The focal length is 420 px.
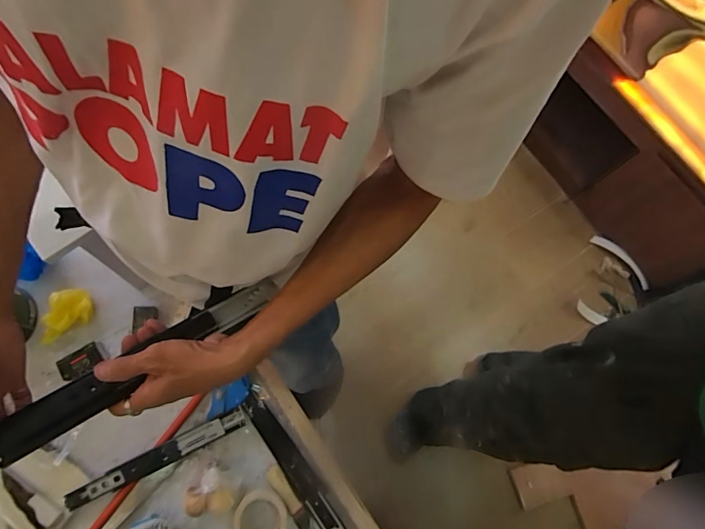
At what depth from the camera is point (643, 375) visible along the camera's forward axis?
0.57 metres

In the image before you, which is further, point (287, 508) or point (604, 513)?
point (604, 513)

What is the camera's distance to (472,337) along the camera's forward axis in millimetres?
1355

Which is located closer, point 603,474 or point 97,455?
point 97,455

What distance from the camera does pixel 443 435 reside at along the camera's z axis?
39.42 inches

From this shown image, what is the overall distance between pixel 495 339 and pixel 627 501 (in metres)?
0.58

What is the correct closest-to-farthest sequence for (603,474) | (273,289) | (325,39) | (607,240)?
(325,39) → (273,289) → (603,474) → (607,240)

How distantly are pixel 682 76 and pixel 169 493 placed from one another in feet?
5.17

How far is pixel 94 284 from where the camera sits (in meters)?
0.89

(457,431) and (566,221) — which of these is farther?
(566,221)

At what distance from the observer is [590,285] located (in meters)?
1.47

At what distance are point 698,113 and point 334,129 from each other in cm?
130.5

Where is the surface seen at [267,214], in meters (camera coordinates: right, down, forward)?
(-0.061, -0.035, 0.294)

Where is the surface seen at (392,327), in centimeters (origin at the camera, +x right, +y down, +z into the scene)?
(12.8, 21.1, 138.5)

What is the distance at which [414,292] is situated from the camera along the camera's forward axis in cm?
140.7

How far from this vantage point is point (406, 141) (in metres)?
0.30

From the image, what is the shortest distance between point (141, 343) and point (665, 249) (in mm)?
1475

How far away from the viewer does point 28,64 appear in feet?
0.69

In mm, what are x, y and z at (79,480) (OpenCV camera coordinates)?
(-565, 446, 799)

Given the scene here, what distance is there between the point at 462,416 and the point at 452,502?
0.48 m

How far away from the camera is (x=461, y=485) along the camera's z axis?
1.26 metres

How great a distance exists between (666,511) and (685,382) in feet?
3.18

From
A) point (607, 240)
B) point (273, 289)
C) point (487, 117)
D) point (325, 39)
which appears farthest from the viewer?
point (607, 240)
